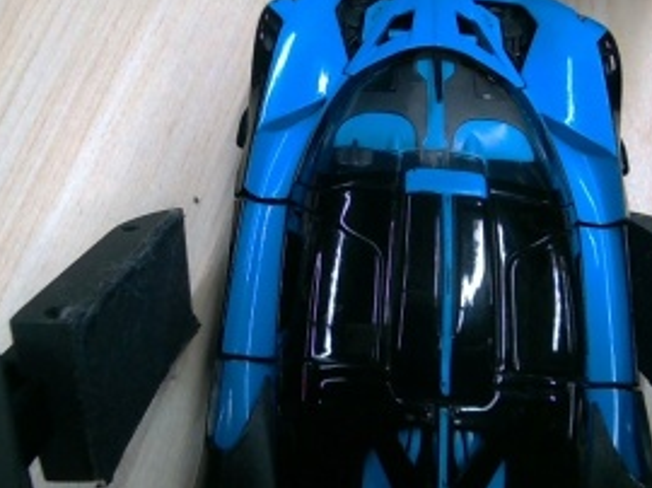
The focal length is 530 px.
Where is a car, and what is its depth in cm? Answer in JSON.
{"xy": [426, 370], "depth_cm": 6.5}
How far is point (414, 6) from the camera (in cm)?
8.3
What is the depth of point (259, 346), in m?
0.07
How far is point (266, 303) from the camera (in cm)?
7.2
